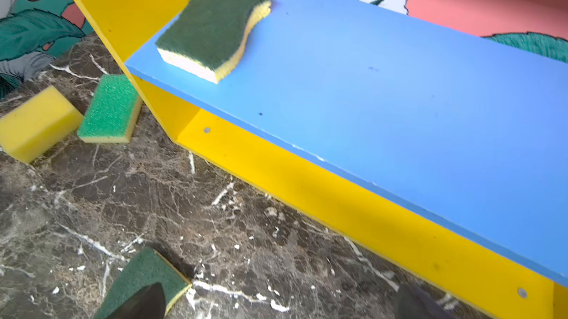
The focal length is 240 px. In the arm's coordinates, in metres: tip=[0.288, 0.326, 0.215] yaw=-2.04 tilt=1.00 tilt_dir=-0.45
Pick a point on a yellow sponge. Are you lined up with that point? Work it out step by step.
Yellow sponge: pixel (27, 131)
Where the gripper would land, going straight down: (280, 308)
Offset right in the image ≈ -0.358 m
Offset up in the image ≈ 0.206 m
Image right, in the arm's axes = (cos(yaw), sin(yaw)) = (cos(-2.04), sin(-2.04)) = (-0.452, -0.892)
Image up, in the arm's axes = (-sin(yaw), cos(yaw)) = (0.892, -0.452)
Move = offset right × image right + offset up × image up = -0.358 × (-0.452, -0.892) + 0.206 × (0.892, -0.452) = (0.346, 0.226) m
New position = tip + move = (0.288, 0.326) + (0.346, 0.226) = (0.634, 0.552) m
Distance to move = √(0.346² + 0.226²) = 0.413 m
Lined up (within 0.02 m)? 0.413 ≥ 0.02, so no
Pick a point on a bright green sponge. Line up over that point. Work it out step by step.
Bright green sponge: pixel (110, 118)
Where the gripper would land, going straight down: (280, 308)
Offset right in the image ≈ -0.254 m
Offset up in the image ≈ 0.235 m
Image right, in the arm's axes = (cos(yaw), sin(yaw)) = (cos(-2.04), sin(-2.04)) = (-0.452, -0.892)
Image up, in the arm's axes = (-sin(yaw), cos(yaw)) = (0.892, -0.452)
Move = offset right × image right + offset up × image up = -0.254 × (-0.452, -0.892) + 0.235 × (0.892, -0.452) = (0.324, 0.120) m
New position = tip + move = (0.288, 0.326) + (0.324, 0.120) = (0.612, 0.446) m
Distance to move = √(0.324² + 0.120²) = 0.346 m
Lined up before the move (within 0.02 m)? 0.346 ≥ 0.02, so no
